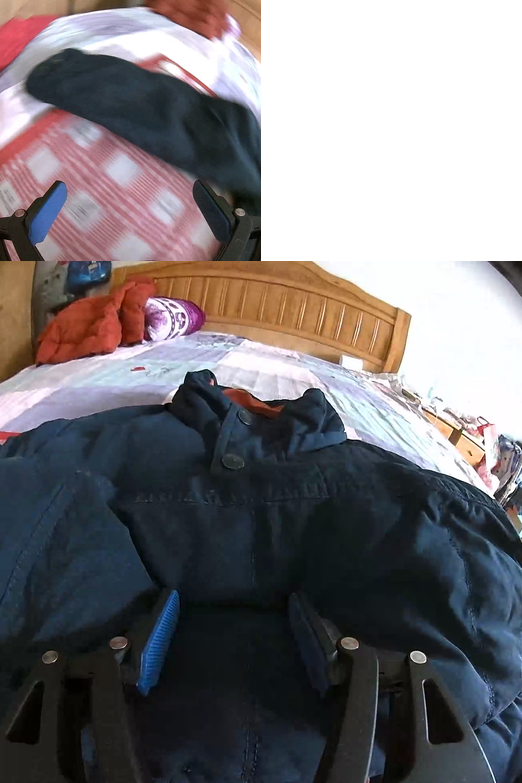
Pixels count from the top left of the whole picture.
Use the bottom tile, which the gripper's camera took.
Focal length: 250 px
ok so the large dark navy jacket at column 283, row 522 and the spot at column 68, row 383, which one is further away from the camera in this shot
The spot at column 68, row 383.
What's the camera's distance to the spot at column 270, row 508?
134 millimeters.
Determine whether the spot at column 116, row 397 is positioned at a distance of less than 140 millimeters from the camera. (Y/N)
N.
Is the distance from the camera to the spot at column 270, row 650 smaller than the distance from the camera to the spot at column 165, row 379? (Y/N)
Y.
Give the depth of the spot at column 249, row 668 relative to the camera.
91 millimeters.
